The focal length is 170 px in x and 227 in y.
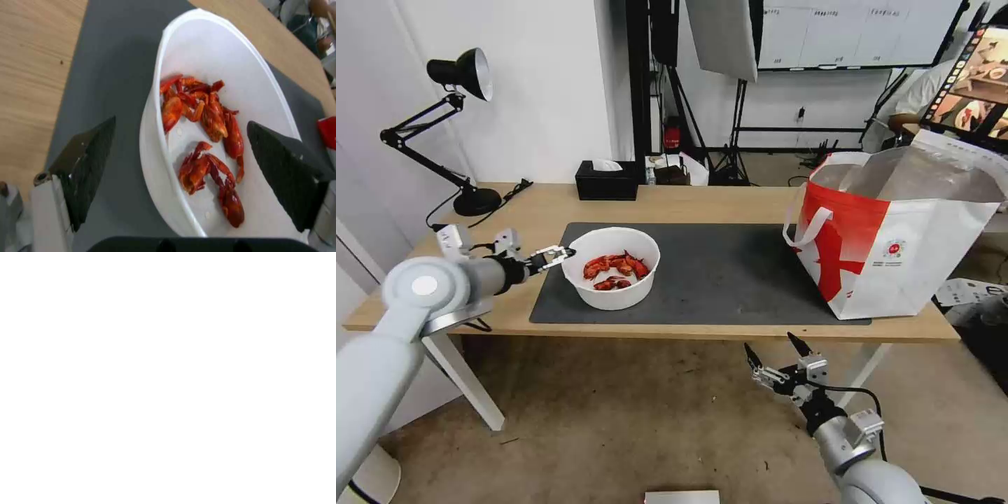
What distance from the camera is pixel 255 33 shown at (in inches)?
22.73

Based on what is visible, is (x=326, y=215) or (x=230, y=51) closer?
(x=326, y=215)

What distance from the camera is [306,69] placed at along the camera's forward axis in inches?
30.29

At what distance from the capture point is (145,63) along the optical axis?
0.938 feet

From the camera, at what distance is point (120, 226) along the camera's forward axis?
195 millimetres

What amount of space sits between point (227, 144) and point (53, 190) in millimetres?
261

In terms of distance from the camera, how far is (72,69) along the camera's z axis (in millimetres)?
221

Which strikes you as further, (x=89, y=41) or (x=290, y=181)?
(x=89, y=41)

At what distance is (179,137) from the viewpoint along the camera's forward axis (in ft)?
0.84

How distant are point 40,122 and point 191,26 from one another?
198mm

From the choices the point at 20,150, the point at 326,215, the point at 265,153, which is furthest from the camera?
the point at 20,150

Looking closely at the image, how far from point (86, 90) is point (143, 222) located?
0.15 meters

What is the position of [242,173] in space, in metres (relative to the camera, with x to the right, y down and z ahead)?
(0.125, 0.059, 0.280)

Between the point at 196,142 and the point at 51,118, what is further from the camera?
the point at 196,142

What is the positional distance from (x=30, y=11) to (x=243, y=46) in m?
0.29

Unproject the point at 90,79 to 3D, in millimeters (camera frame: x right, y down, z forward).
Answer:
(-103, -48, 229)

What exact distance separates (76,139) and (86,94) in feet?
0.46

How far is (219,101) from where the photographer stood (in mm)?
293

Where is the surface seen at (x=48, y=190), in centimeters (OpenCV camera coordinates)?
(-5.0, 2.0, 7.0)

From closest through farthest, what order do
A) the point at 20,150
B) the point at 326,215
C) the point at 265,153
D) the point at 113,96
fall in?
the point at 326,215
the point at 265,153
the point at 20,150
the point at 113,96

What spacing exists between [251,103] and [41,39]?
313 millimetres

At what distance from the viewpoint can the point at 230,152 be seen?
283 millimetres

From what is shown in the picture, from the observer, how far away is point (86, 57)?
0.23 meters
